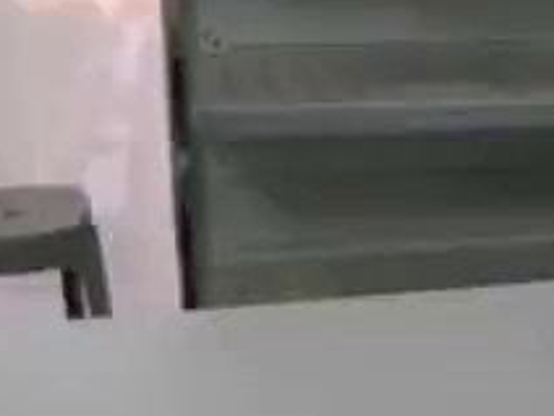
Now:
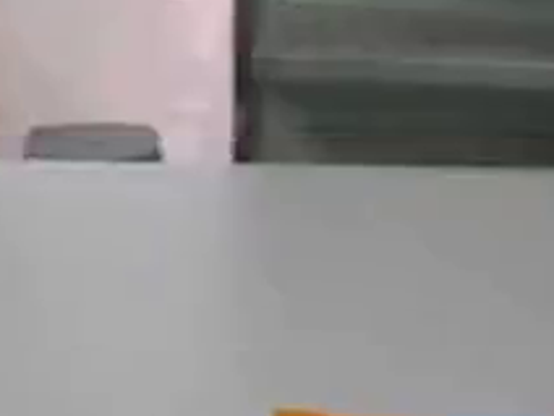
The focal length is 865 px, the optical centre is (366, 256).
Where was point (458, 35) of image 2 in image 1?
[418, 68]
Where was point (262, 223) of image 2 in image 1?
[265, 415]
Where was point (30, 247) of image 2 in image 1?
out of view
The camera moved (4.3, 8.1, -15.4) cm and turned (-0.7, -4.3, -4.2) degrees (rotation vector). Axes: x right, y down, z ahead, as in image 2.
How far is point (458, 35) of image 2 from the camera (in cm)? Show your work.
Same point in image 1: (418, 68)
Lens distortion: small
Without the rotation = (418, 68) rotated by (0.7, 4.3, 4.2) degrees = (498, 62)
Parallax in x = 498 - 458 = 40 px
Pixels from centre = 498 - 366 = 132 px
Depth = (focal length · move right - pixels from centre · move ahead) / parallax = (865 · 4.3 - 132 · (-15.4)) / 40 = (3719.5 - (-2032.8)) / 40 = 5752.3 / 40 = 143.8 cm
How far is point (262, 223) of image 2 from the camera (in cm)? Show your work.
Same point in image 1: (265, 415)
Lens distortion: small
Without the rotation = (265, 415) rotated by (0.7, 4.3, 4.2) degrees = (320, 398)
Parallax in y = 398 - 223 = 175 px
Pixels from centre = 398 - 256 = 142 px
Depth = (focal length · move down - pixels from centre · move ahead) / parallax = (865 · 8.1 - 142 · (-15.4)) / 175 = (7006.5 - (-2186.8)) / 175 = 9193.3 / 175 = 52.5 cm
